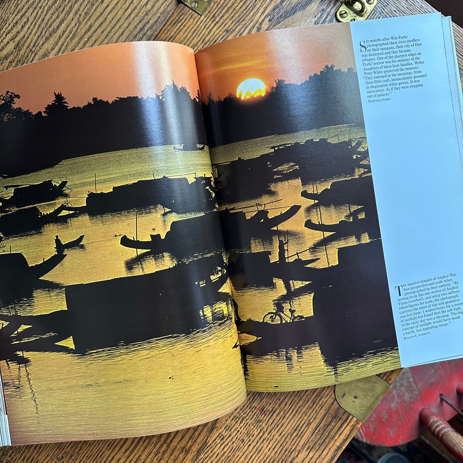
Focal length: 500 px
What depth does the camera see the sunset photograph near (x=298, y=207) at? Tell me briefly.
Maybe 15.9 inches.
